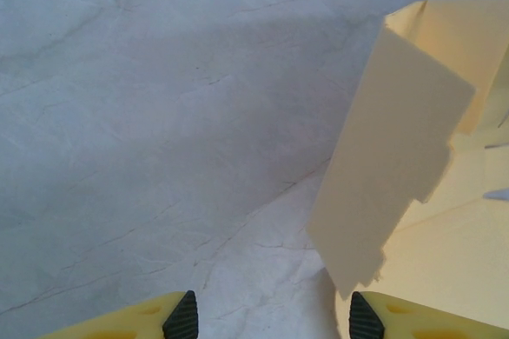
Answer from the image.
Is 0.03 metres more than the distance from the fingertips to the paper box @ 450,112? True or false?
False.
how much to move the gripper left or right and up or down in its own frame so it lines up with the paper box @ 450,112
0.047 metres to the right / 0.049 metres up.
